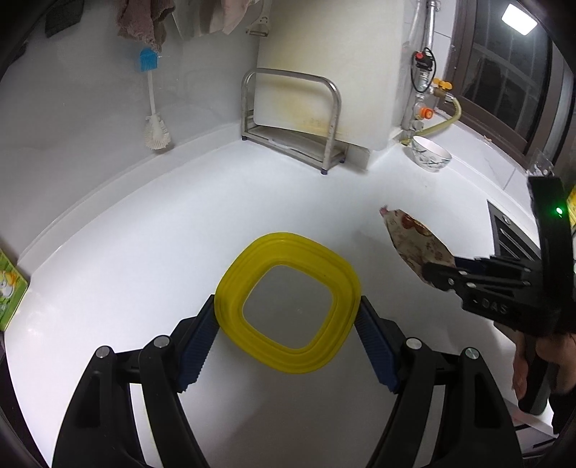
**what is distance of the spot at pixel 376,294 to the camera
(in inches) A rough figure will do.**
It's about 9 in away.

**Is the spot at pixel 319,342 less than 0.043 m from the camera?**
No

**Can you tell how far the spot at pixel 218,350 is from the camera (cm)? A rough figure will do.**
Roughly 17 cm from the viewpoint.

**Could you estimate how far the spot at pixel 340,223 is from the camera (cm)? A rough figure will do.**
It's roughly 29 cm from the lens.

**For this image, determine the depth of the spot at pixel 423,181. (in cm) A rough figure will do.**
41 cm, roughly.

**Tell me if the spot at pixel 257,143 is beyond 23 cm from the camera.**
Yes

